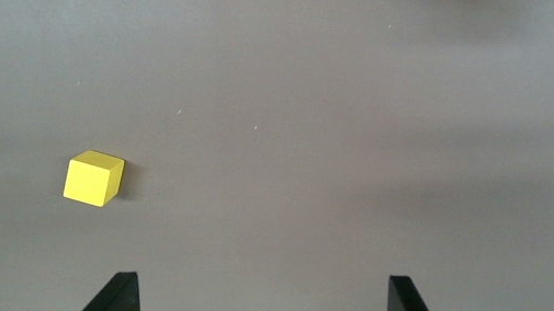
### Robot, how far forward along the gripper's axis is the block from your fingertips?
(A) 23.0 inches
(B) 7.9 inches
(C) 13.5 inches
C

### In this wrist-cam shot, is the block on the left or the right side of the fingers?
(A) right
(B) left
B

